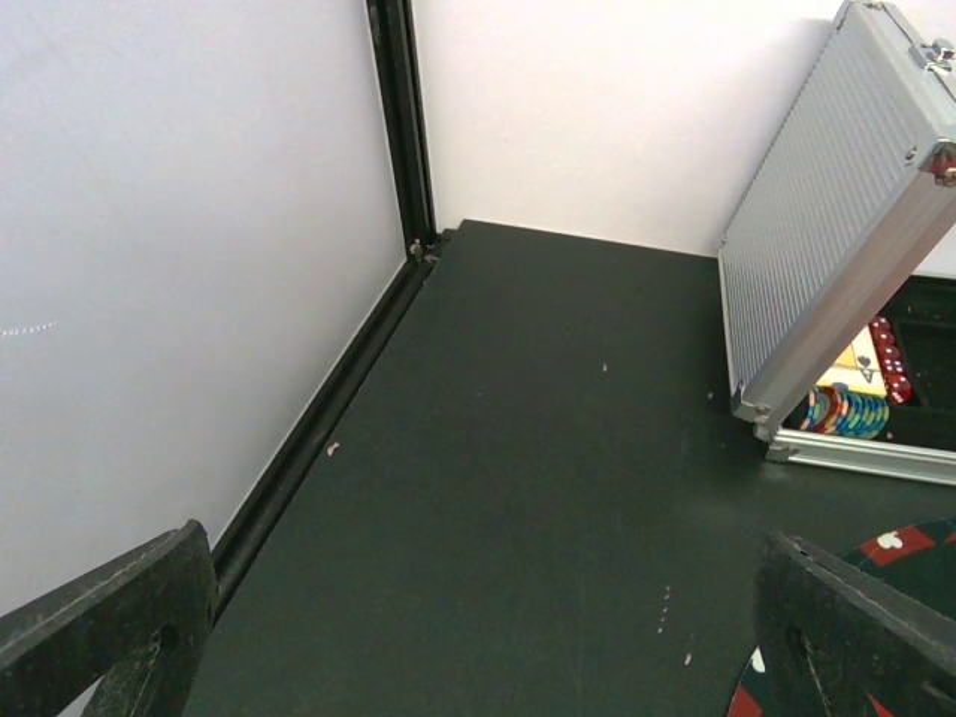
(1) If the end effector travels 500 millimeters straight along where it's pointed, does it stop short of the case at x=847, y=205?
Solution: nope
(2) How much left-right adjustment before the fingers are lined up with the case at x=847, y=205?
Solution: right 194 millimeters
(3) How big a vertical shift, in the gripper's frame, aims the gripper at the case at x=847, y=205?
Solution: up 13 millimeters
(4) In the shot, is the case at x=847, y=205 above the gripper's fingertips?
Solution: yep
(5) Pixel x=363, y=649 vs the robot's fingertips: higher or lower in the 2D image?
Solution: lower
